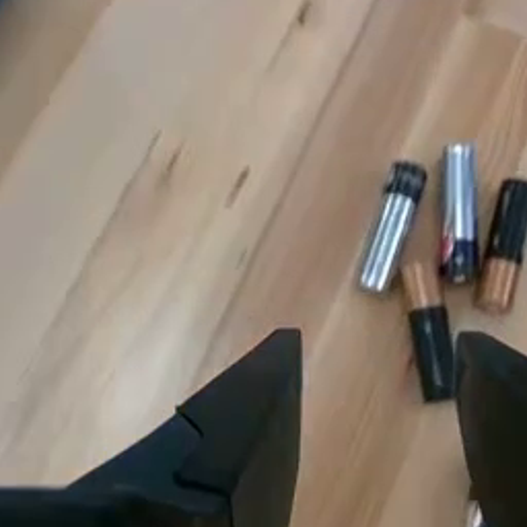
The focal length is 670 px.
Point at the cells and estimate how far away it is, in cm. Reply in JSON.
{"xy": [447, 250], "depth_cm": 23.7}
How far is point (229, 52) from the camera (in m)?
0.26
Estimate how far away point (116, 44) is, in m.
0.26
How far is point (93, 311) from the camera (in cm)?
23.6
